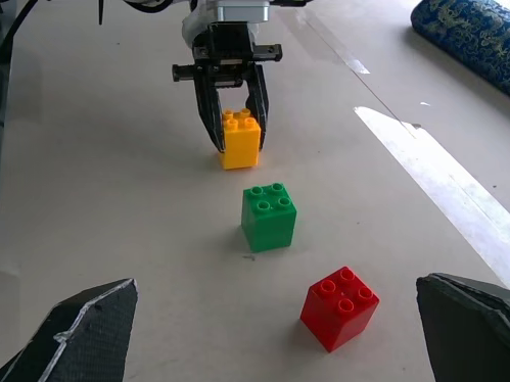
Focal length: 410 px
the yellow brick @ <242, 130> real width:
28 millimeters
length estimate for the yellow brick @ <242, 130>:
48 millimeters
